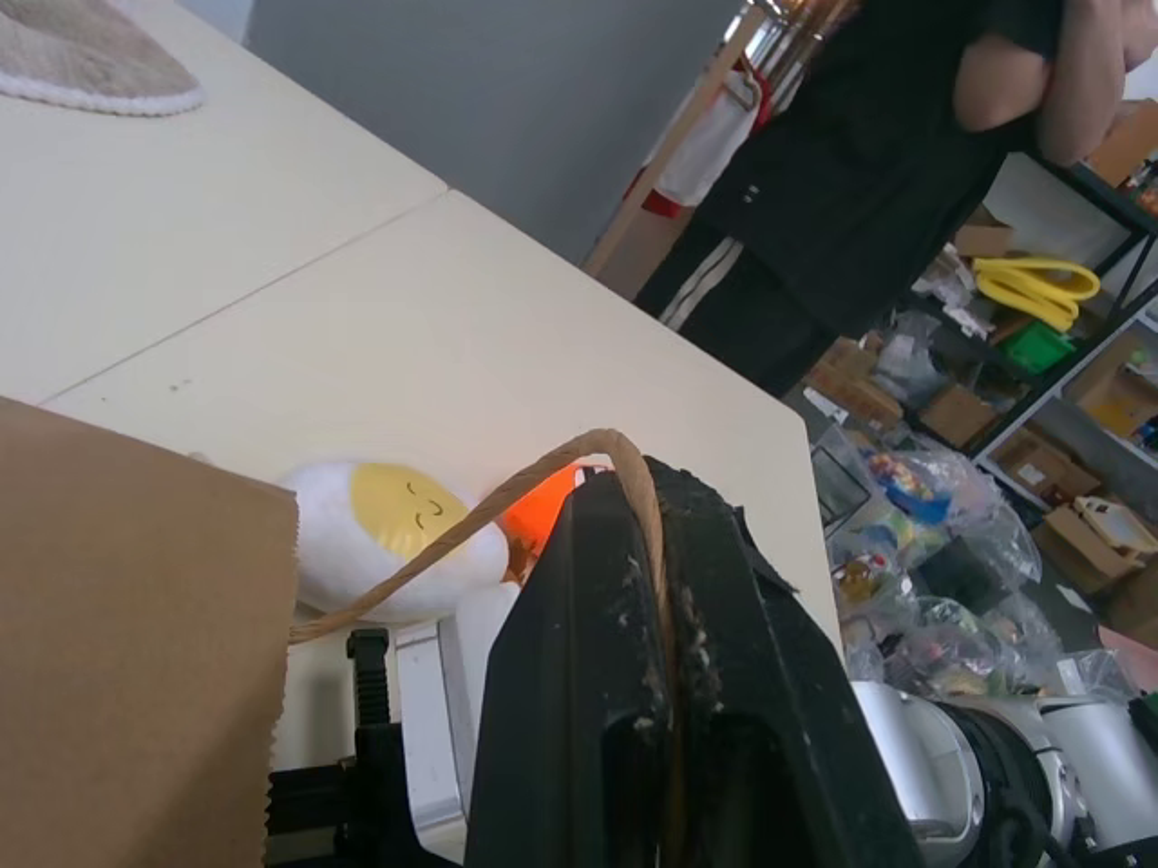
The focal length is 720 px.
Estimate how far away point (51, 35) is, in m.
0.425
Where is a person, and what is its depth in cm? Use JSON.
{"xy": [867, 163], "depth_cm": 89.0}
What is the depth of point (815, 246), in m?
0.921
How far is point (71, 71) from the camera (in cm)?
41.6
